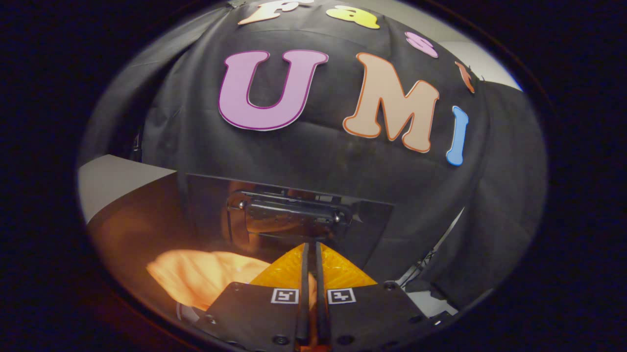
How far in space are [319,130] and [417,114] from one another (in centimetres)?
30.3

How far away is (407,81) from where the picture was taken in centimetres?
32.0

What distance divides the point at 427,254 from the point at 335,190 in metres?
0.922

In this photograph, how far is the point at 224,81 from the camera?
307 millimetres

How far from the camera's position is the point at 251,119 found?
36.4 cm

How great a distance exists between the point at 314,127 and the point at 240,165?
238 mm

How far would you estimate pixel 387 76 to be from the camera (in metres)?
0.308

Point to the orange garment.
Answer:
[196, 278]

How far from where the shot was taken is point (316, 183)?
0.446 m

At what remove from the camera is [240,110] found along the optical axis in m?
0.353

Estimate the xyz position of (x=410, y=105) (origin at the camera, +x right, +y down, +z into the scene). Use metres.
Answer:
(0.265, -0.253, 0.352)

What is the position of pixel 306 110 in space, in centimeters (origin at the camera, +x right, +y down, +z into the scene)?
(-2.6, -20.3, 35.7)

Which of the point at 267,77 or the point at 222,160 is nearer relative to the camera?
the point at 267,77

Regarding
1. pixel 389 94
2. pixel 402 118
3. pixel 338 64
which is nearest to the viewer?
pixel 338 64

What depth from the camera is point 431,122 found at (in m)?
0.388

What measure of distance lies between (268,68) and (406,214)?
0.701 m

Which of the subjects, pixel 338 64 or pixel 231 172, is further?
pixel 231 172

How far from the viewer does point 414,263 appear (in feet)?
2.294
